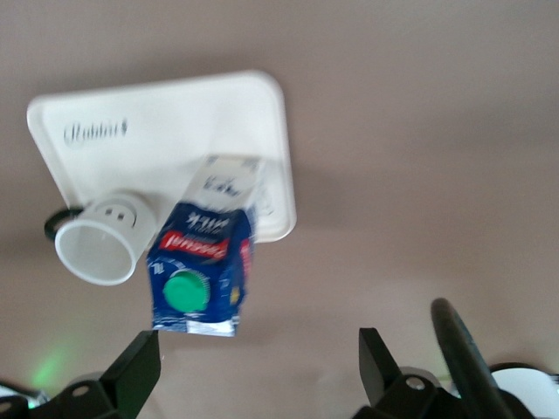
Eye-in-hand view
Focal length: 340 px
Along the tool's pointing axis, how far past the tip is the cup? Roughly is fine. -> 29 centimeters
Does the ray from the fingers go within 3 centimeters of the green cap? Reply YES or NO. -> NO
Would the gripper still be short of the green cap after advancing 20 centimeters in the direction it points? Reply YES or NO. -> NO
